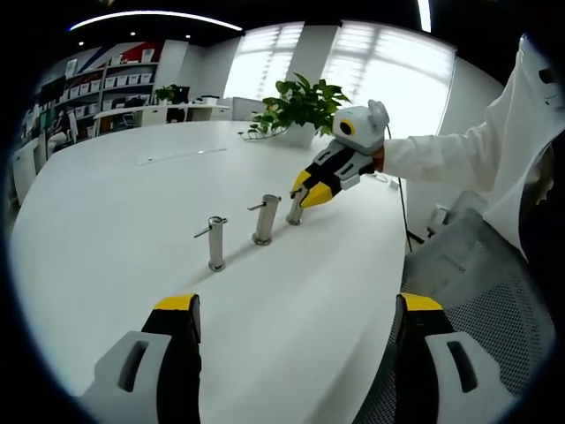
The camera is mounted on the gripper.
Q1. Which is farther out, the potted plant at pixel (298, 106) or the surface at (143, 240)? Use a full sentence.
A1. Depth comparison of the potted plant at pixel (298, 106) and the surface at (143, 240): the farther is the potted plant at pixel (298, 106).

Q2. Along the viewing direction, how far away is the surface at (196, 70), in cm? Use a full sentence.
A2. The camera sees the surface at (196, 70) at a depth of 350.1cm.

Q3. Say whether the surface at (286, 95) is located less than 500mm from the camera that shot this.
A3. No.

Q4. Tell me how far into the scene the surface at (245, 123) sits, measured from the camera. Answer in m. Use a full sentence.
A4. From where the picture was taken, the surface at (245, 123) is about 1.191m away.

